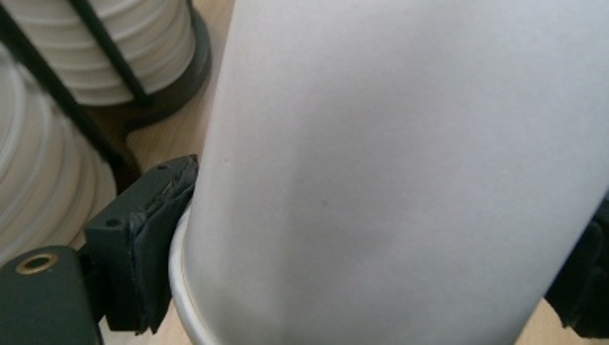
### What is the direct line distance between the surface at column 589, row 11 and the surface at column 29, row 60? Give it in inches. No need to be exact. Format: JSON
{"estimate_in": 5}

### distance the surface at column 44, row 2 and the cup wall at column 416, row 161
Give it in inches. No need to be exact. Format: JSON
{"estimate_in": 6}

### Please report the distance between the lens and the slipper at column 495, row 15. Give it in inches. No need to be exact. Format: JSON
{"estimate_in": null}

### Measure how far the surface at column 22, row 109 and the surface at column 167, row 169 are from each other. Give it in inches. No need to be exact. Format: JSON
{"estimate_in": 2}

